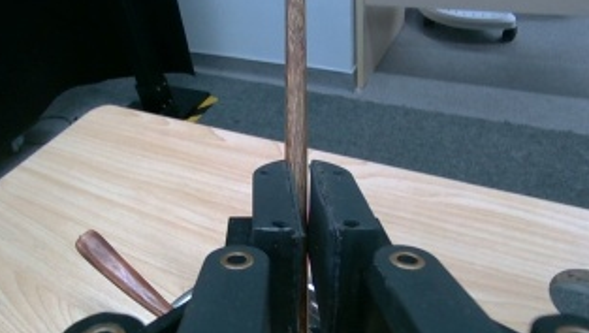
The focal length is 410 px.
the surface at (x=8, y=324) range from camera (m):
0.30
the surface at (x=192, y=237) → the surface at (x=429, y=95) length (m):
1.31
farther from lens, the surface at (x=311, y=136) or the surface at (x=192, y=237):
surface at (x=311, y=136)
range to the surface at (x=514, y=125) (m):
1.32
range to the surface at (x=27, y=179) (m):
0.43
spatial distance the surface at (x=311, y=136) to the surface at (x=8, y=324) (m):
1.14
